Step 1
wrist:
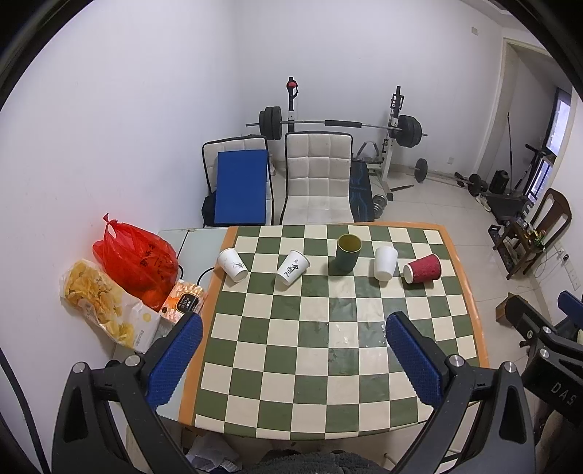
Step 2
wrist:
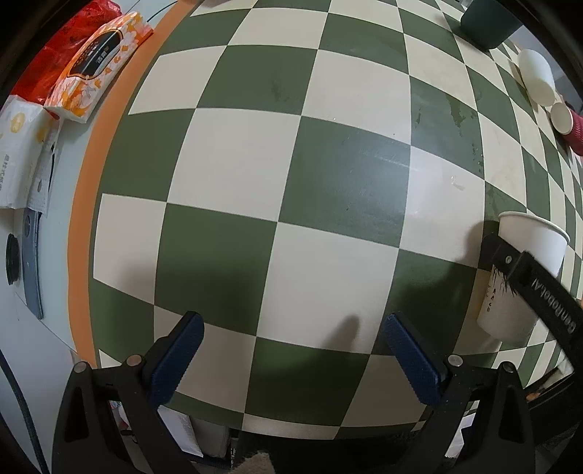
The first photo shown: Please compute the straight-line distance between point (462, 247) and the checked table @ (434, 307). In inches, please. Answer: I get 62.4 inches.
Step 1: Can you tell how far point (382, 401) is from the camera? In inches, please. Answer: 16.2 inches, roughly.
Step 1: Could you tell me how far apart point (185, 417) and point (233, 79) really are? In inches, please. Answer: approx 86.4 inches
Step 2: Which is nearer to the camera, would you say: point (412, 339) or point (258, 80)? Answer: Point (412, 339) is the nearer one.
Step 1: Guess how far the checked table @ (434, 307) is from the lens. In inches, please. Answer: Roughly 22.4 inches from the viewpoint.
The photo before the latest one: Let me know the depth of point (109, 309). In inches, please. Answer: I'd say 16.1 inches.
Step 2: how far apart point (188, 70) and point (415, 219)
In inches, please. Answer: Around 8.4 inches, point to point.
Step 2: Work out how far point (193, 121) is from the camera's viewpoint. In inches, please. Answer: Depth: 5.1 inches.
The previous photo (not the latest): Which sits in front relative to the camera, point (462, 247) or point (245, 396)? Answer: The nearer one is point (245, 396).
